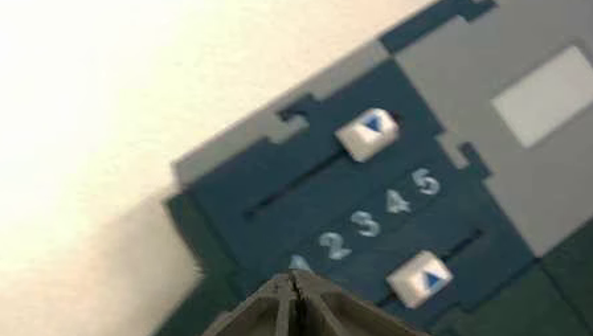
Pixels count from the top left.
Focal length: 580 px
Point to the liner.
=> can't see any liner
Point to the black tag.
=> no black tag visible
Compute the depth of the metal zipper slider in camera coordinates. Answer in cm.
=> not visible
